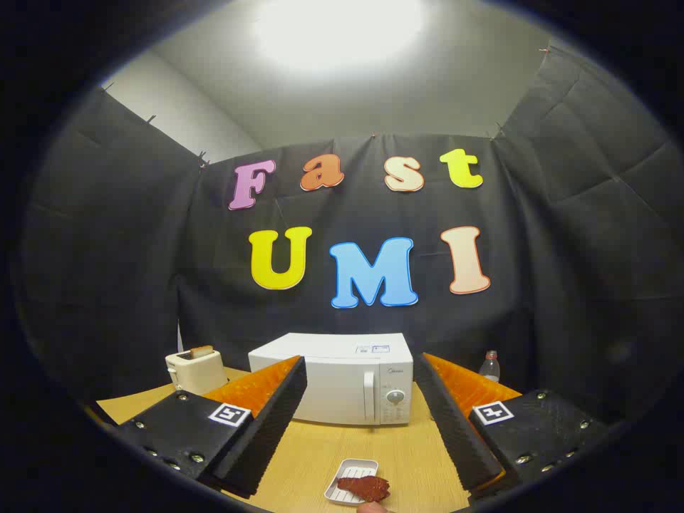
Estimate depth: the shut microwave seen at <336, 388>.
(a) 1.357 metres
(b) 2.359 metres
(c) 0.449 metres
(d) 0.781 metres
(c) 0.449 metres
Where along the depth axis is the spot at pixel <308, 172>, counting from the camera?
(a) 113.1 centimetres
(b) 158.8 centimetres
(a) 113.1 centimetres
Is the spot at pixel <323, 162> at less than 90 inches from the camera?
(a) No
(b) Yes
(b) Yes
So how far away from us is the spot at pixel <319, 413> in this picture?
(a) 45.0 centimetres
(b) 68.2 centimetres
(a) 45.0 centimetres
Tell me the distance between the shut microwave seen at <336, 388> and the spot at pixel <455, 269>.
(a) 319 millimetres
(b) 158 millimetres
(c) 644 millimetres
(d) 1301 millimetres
(c) 644 millimetres
